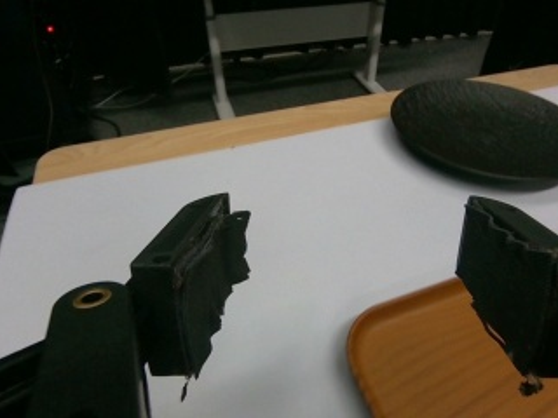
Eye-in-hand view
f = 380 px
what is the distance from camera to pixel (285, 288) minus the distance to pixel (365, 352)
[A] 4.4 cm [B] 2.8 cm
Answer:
A
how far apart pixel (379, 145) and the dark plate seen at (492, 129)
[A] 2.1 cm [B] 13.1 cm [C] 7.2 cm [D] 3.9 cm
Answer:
B
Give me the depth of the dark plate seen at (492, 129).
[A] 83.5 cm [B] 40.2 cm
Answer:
B
